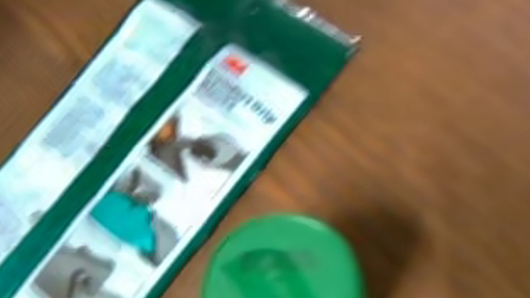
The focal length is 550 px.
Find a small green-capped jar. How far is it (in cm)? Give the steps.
Location: (281, 295)
Endpoints: (201, 295), (365, 295)
Apparent span = 365 - 201 = 164 px
Actual span ≈ 6.7 cm
Depth = focal length × actual span / apparent span = 550 × 6.7 / 164 = 22.5 cm
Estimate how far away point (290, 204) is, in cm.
31.5
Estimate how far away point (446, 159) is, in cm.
31.1
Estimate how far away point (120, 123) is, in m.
0.326
